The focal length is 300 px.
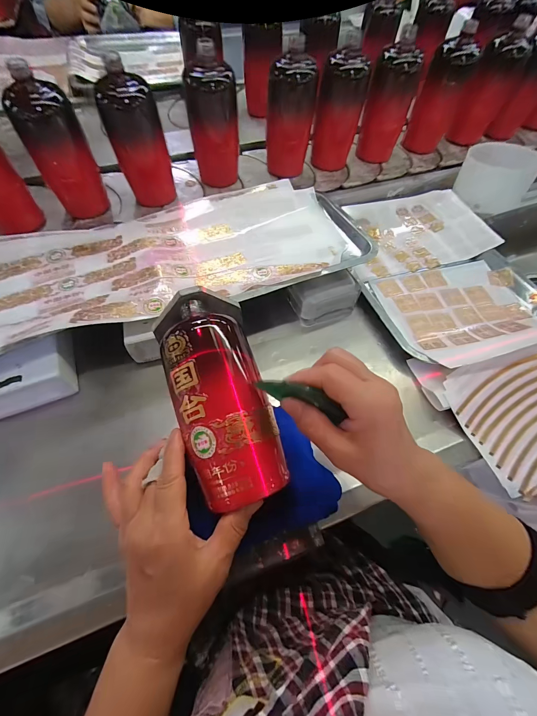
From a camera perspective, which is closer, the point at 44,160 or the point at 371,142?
the point at 44,160

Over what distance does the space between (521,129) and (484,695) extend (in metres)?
1.088

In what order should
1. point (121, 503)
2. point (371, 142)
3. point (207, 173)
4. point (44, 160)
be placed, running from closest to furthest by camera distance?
1. point (121, 503)
2. point (44, 160)
3. point (207, 173)
4. point (371, 142)

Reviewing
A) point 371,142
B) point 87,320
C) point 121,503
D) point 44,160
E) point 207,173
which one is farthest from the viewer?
point 371,142

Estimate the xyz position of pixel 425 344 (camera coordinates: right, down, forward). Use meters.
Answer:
(0.224, -0.019, 0.424)

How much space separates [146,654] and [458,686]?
19.2cm

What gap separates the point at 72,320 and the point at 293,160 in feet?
1.619

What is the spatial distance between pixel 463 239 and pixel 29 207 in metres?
0.737

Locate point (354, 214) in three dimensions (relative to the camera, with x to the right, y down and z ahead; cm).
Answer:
(16.2, -27.1, 56.2)

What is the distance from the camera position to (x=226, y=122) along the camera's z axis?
1.610ft

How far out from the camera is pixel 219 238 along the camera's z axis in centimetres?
46.1

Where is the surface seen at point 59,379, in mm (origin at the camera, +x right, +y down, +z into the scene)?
(-245, 25, 349)

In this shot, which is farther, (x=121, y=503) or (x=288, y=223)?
(x=288, y=223)

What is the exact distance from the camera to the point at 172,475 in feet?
0.758

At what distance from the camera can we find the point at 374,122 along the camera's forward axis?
57.9 cm

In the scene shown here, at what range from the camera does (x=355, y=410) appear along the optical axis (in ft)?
0.665

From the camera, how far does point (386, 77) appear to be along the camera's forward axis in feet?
1.706

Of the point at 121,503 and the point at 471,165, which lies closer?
the point at 121,503

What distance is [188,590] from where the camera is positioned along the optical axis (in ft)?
0.687

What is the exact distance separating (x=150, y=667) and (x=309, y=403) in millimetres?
207

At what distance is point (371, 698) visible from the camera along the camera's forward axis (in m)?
0.171

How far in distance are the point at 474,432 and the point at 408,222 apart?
410 millimetres

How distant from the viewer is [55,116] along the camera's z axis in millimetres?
403
